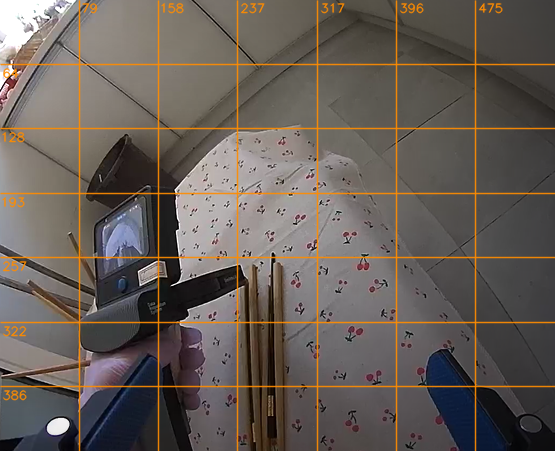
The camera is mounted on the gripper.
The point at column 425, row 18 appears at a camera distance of 0.648 m.
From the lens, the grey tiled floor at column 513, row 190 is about 0.473 m away.
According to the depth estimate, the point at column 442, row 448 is 0.173 m from the camera.
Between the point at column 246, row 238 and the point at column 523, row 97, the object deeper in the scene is the point at column 523, row 97.
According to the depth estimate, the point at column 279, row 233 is 0.387 m from the camera.
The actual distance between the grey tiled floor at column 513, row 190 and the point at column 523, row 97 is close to 0.263 m.
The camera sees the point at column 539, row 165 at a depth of 0.457 m.
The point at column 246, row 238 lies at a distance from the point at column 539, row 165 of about 0.535 m.
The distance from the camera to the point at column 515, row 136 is 0.513 m.
